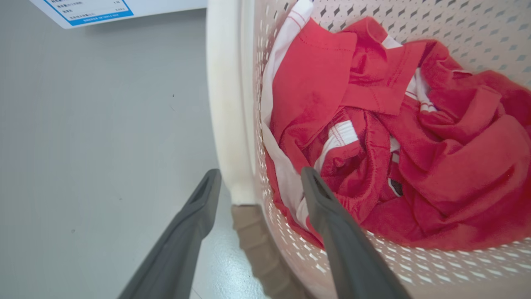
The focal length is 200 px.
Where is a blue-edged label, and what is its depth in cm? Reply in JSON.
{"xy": [81, 11], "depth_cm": 18.3}
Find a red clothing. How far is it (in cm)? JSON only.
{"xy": [461, 210], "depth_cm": 15.0}
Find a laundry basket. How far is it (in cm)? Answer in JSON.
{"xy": [482, 28], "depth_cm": 16.9}
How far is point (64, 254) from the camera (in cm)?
17.3
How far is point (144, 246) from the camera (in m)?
0.18
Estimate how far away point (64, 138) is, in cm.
18.5
